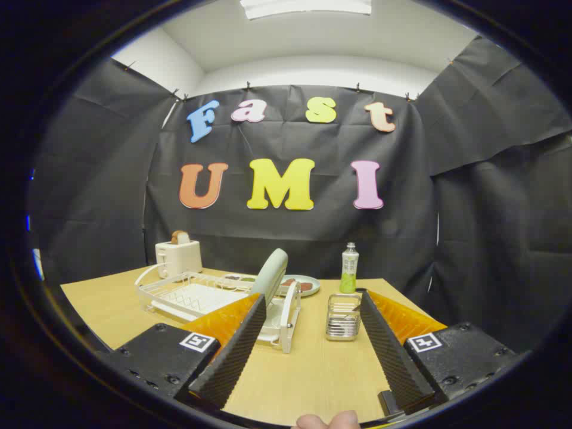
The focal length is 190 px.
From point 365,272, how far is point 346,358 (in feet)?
2.53

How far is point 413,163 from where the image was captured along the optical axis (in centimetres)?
94.1

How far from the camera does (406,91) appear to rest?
3.357 feet

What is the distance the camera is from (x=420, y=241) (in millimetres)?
879

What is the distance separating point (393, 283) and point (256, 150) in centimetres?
118.5

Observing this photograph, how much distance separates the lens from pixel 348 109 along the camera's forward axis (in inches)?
42.14

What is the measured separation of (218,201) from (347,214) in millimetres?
705

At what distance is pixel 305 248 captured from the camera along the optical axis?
0.97 m

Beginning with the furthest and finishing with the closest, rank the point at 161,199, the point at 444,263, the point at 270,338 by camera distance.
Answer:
the point at 161,199, the point at 444,263, the point at 270,338

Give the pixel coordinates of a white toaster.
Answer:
(178, 256)

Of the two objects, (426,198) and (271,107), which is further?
(271,107)

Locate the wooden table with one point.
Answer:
[310, 369]

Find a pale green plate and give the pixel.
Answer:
(273, 275)

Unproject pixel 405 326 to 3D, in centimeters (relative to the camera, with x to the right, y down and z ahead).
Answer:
(6.5, 7.4, 7.4)

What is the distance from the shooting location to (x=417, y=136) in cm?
93.9

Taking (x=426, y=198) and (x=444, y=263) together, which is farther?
(x=426, y=198)

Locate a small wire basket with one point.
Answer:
(343, 317)

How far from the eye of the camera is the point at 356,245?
951 millimetres

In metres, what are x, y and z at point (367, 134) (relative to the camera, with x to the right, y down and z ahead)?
(0.491, -0.586, 1.026)

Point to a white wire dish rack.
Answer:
[191,295]

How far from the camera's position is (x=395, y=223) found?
93.4 cm

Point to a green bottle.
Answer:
[350,269]

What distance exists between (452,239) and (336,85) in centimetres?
144.5
